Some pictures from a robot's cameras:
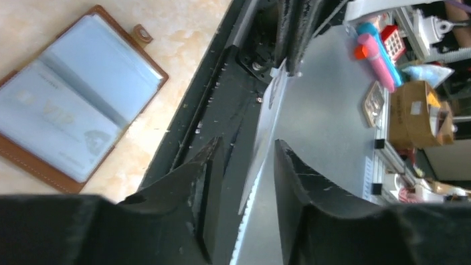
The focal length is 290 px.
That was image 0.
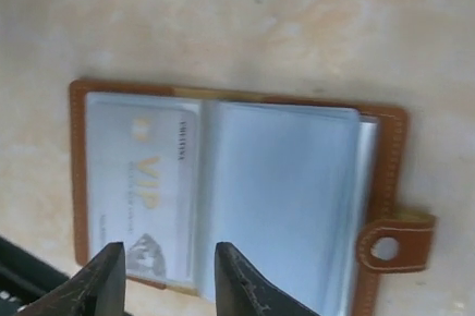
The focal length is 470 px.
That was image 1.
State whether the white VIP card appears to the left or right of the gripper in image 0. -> left
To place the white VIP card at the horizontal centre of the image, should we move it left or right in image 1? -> right
